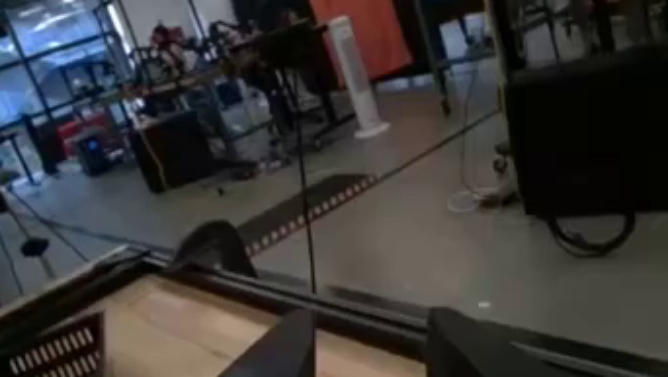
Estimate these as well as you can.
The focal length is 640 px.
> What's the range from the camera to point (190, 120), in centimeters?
about 456.9 cm
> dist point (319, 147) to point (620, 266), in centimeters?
about 305.1 cm
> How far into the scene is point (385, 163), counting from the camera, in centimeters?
about 400.5 cm
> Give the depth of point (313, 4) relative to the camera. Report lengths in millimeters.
about 4443 mm
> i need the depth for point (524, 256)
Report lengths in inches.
about 95.0 in
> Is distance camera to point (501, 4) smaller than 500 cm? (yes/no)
yes
